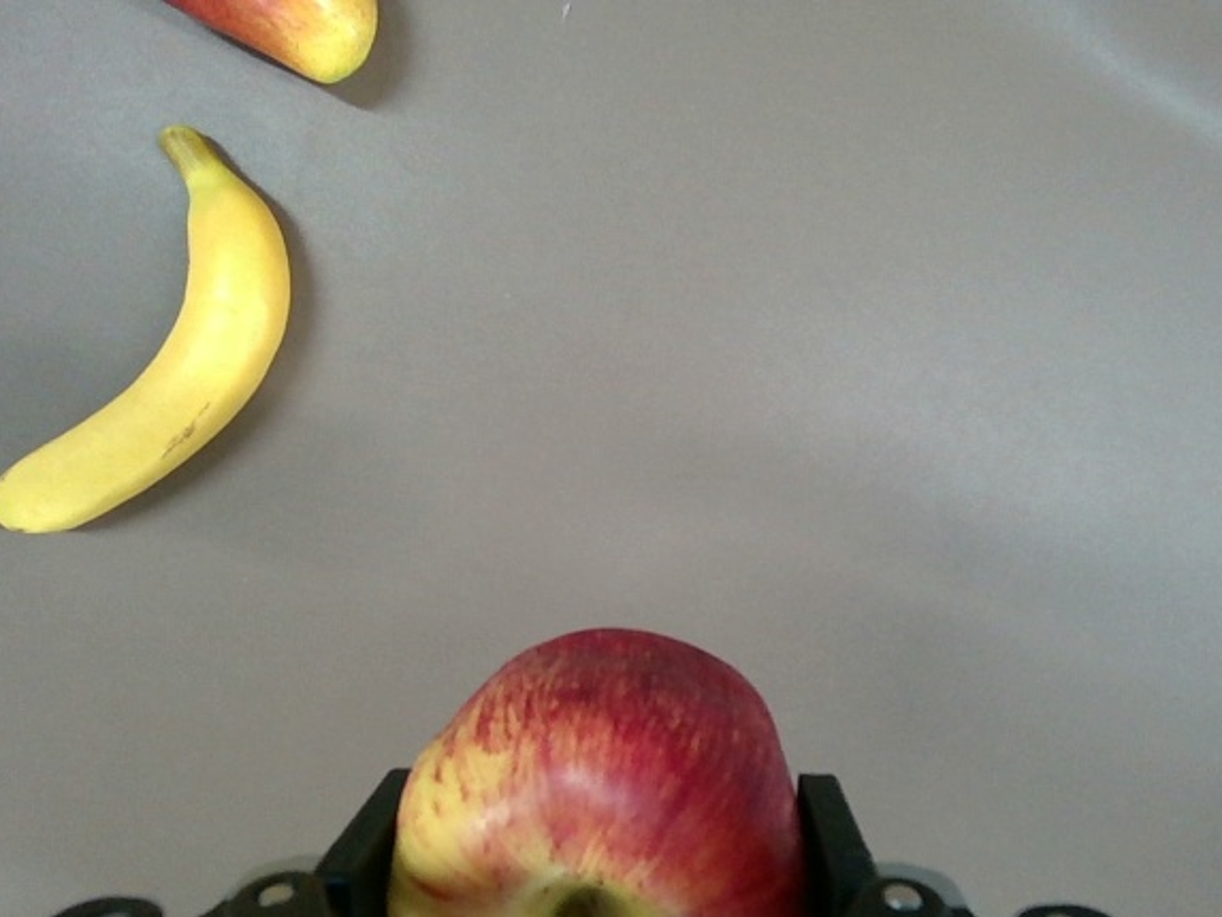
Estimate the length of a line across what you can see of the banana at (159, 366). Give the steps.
Actual size ≈ 16.2 cm
Endpoints: (86, 521), (246, 184)
Size in the image = √((246 - 86)² + (521 - 184)²) = 373 px
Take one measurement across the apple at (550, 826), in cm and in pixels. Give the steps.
Actual size ≈ 6.3 cm
Endpoints: (397, 826), (798, 826)
Size in the image = 798 - 397 = 401 px
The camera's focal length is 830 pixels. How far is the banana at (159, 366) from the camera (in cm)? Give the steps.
Depth = focal length · actual size / size in the image = 830 · 16.2 / 373 = 36.0 cm
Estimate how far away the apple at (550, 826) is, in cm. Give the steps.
Depth = focal length · actual size / size in the image = 830 · 6.3 / 401 = 13.0 cm
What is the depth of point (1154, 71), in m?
0.383
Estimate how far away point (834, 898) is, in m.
0.119
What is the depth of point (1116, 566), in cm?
44.1
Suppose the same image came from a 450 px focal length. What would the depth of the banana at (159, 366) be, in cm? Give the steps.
Depth = focal length · actual size / size in the image = 450 · 16.2 / 373 = 19.5 cm
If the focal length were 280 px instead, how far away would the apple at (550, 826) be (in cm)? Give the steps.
Depth = focal length · actual size / size in the image = 280 · 6.3 / 401 = 4.4 cm
